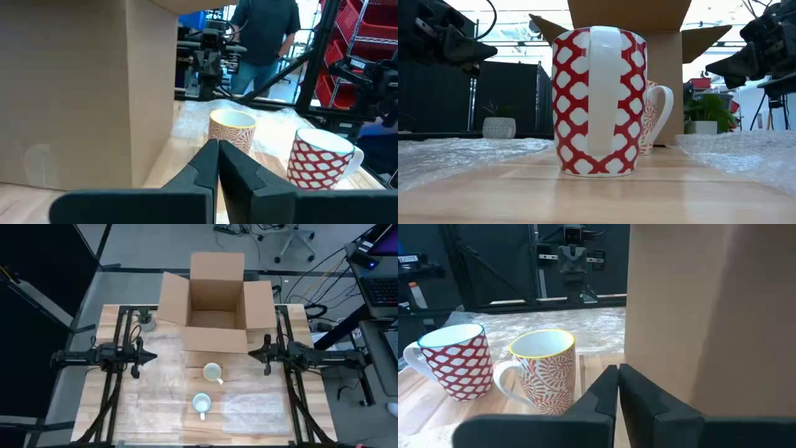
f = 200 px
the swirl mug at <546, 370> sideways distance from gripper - left: 7cm
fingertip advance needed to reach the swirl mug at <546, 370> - 12cm
